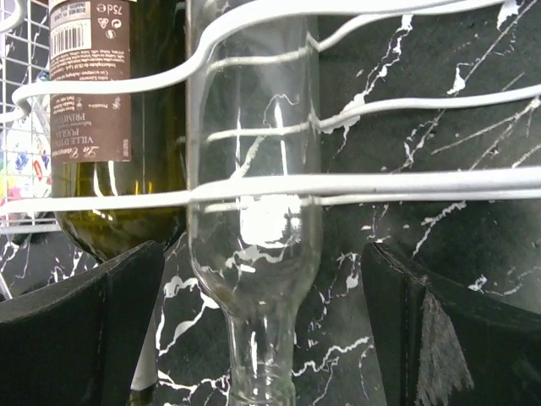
fingertips → the bottle at (x=116, y=37) (cm): 12.3
